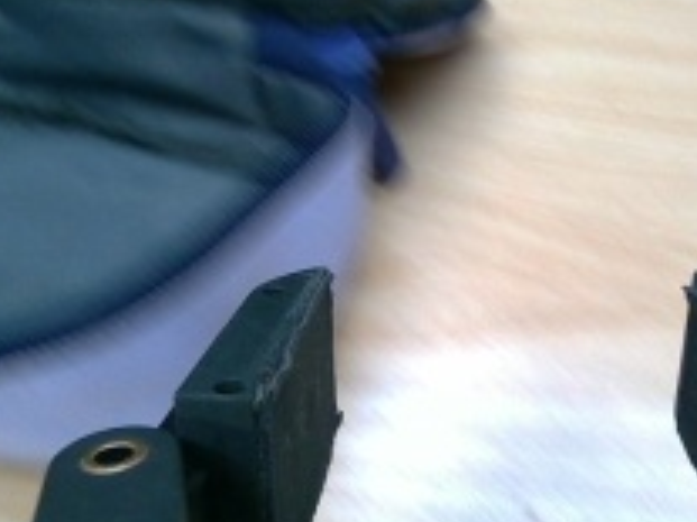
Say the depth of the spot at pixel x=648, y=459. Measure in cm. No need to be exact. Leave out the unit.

13

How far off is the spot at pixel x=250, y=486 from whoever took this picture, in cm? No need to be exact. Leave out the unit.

7

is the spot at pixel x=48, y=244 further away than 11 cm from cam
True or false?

true

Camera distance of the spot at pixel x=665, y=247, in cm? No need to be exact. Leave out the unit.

17

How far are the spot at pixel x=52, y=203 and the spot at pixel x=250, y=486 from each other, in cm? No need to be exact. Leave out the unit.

15

